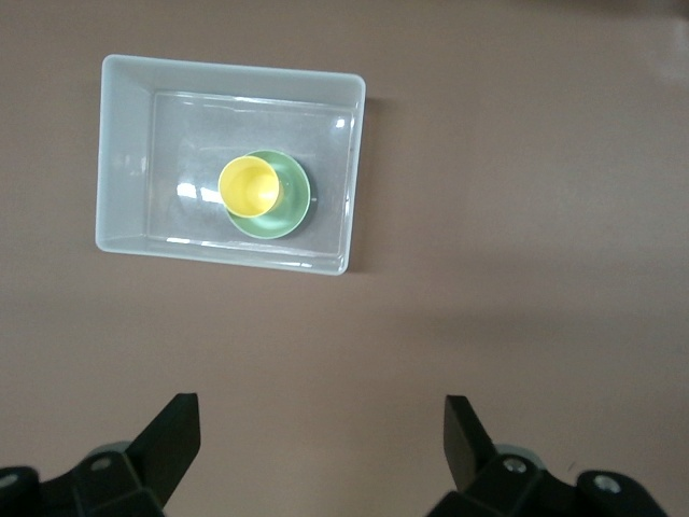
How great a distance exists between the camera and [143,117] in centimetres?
59.6

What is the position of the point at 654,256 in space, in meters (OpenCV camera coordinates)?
(0.444, -0.009, 0.599)

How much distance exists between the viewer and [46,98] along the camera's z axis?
0.61m

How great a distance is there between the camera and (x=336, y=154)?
23.72 inches

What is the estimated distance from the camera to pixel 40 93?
607mm

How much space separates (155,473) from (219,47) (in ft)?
2.02

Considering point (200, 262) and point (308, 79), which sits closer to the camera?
point (308, 79)

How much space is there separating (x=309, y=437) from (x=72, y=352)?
391 millimetres

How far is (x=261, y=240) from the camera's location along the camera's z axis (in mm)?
620

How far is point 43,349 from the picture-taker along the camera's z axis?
2.114 ft

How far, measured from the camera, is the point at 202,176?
0.61 metres

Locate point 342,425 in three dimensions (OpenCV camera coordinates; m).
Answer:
(-0.008, 0.250, 0.640)

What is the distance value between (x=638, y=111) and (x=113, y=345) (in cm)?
84.5

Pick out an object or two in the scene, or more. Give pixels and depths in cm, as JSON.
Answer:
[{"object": "bowl", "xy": [294, 207], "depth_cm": 57.8}, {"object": "cup", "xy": [249, 186], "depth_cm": 54.9}, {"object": "box", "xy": [124, 162], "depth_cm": 56.6}]

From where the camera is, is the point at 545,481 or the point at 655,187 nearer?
the point at 545,481

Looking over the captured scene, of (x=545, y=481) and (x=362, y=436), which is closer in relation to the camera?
(x=545, y=481)

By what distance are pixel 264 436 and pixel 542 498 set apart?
0.61m

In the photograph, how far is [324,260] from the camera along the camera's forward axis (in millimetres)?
612
